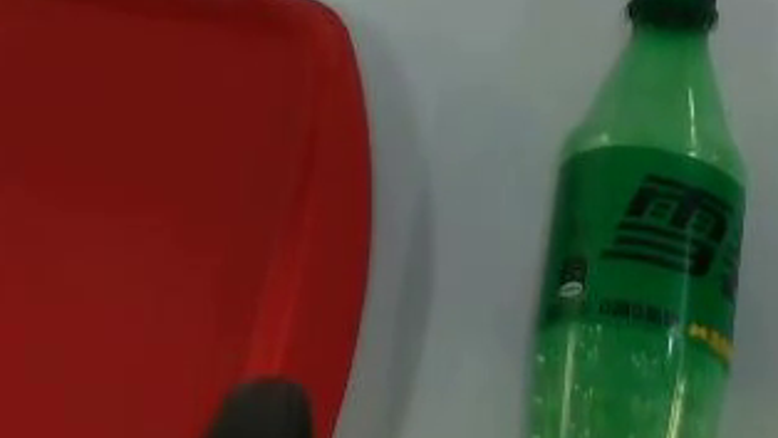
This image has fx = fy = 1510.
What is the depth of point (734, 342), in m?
0.506
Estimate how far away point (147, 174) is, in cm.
53.8
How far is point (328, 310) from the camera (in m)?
0.504
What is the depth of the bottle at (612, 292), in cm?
45.9
